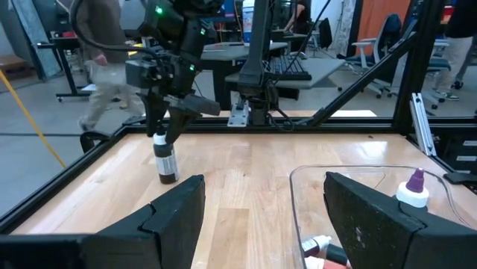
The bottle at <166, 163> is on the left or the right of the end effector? left
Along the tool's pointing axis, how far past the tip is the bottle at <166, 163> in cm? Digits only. 29.5
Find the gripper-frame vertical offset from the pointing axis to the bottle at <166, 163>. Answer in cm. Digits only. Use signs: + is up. -13.7
